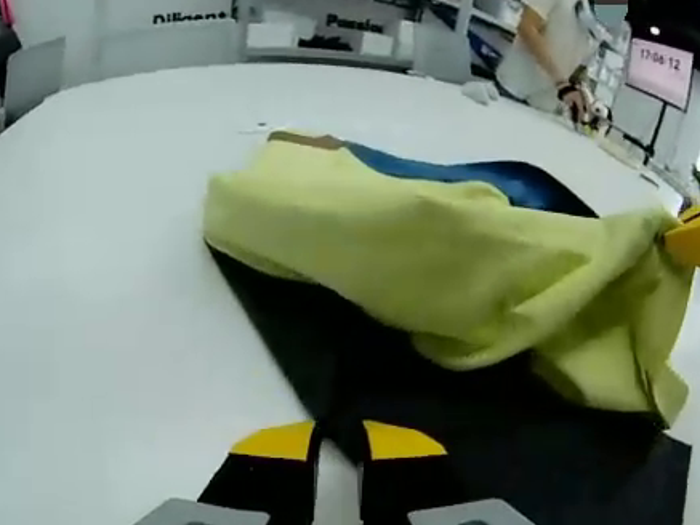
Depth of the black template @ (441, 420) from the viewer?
130 millimeters
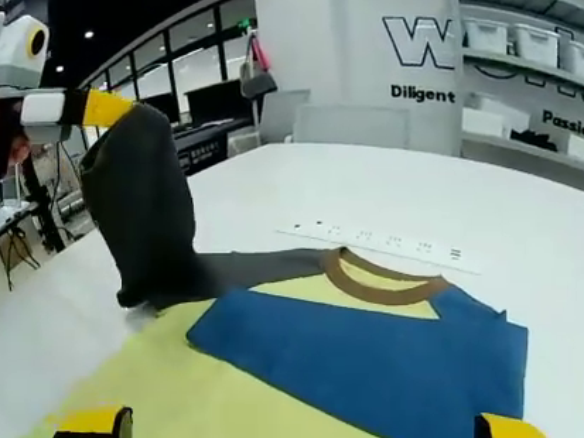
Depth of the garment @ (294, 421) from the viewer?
172 millimeters
